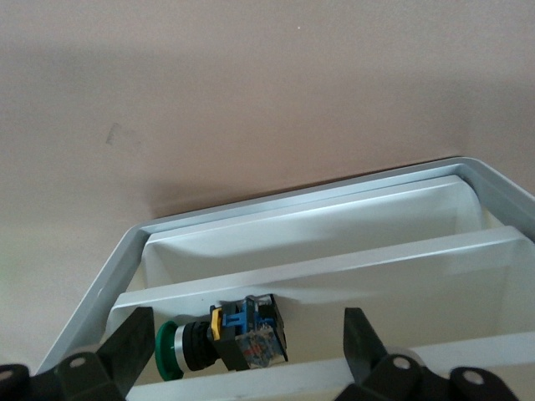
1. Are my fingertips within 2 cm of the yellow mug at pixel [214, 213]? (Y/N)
I don't see the yellow mug anywhere in the frame.
2. Going 5 cm along the direction the fingers point: short of the green button at pixel [221, 337] still? (Y/N)
N
